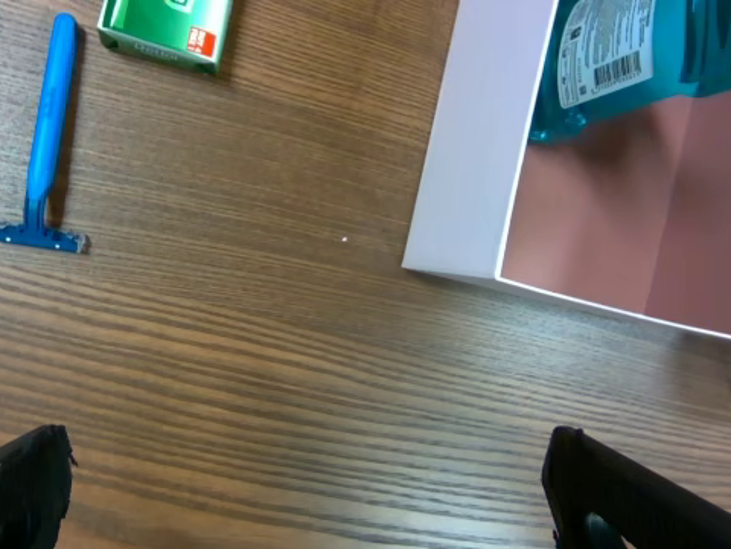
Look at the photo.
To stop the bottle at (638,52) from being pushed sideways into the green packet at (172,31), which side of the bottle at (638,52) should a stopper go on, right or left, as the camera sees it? left
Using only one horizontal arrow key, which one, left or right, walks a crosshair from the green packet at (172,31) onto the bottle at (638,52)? right
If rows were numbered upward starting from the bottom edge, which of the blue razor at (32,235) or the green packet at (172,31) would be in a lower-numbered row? the blue razor
